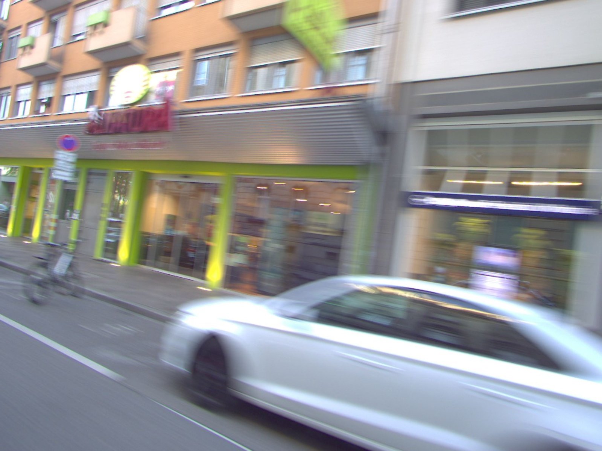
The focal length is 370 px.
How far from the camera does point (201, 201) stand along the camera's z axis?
15.9 metres

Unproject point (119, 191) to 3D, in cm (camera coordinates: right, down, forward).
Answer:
(-622, -112, 1254)

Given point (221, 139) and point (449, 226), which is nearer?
point (221, 139)

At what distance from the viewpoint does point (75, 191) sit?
13.4 m

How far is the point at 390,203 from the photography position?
746 centimetres

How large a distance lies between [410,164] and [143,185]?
8307 millimetres

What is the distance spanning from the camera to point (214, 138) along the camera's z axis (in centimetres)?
870

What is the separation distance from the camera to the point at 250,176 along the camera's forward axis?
9.36m

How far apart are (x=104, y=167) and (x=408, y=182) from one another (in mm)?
10171

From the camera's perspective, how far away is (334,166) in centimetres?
820

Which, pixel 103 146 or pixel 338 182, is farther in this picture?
pixel 103 146

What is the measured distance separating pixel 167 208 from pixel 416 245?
9.87m

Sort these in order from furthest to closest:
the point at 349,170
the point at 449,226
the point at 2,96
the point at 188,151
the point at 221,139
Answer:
the point at 2,96, the point at 449,226, the point at 188,151, the point at 221,139, the point at 349,170

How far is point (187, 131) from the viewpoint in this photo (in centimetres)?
892

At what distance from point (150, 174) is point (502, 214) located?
989 cm

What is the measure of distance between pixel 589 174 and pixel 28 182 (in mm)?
19042

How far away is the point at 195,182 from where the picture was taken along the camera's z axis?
1071 cm

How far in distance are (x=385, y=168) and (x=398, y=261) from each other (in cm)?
183

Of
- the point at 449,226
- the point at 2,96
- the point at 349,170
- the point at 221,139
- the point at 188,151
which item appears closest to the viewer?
the point at 349,170

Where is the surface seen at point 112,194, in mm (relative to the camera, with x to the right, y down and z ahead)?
(-6279, -1000, 12233)

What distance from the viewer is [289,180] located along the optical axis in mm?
8796

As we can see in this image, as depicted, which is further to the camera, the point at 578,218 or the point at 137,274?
the point at 137,274

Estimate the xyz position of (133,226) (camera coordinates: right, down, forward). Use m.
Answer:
(-5.27, 0.04, 11.54)
